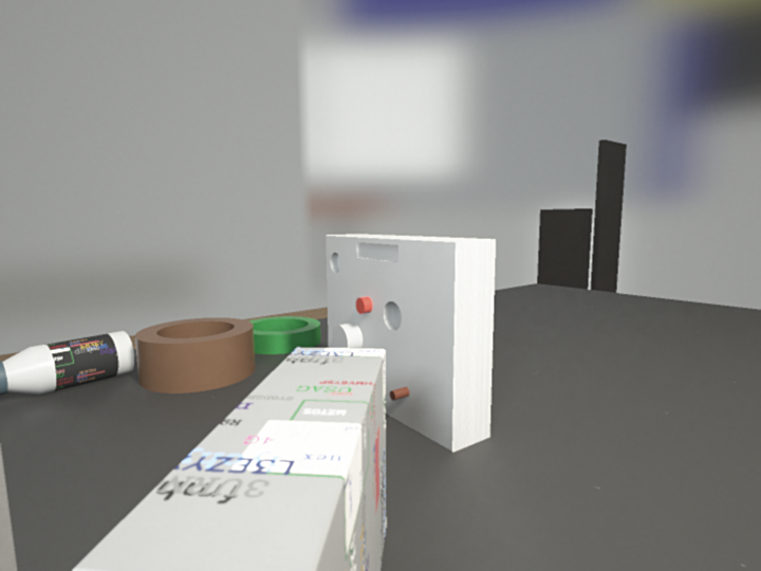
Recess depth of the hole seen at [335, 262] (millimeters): 8
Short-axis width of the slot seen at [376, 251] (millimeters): 13
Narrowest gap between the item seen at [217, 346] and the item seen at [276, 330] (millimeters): 25
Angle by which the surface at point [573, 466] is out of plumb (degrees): 90
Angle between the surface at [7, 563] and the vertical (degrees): 0
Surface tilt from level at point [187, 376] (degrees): 90
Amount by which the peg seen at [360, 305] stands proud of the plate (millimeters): 8
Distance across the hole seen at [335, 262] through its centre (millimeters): 19
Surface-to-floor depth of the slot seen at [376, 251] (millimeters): 4
